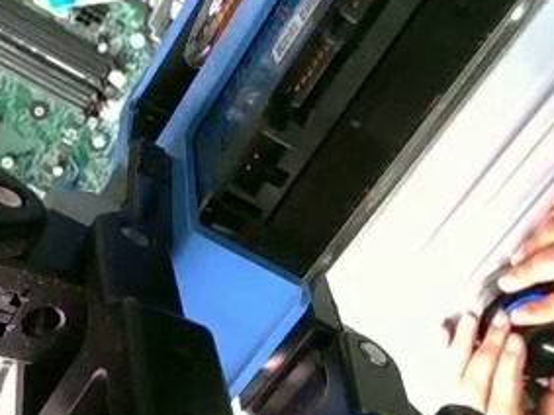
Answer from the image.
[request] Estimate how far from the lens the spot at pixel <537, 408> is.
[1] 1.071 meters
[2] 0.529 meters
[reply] [2] 0.529 meters
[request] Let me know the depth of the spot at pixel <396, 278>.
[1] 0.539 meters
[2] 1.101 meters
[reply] [1] 0.539 meters
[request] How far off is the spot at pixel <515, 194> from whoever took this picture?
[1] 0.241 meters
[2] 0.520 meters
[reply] [2] 0.520 meters
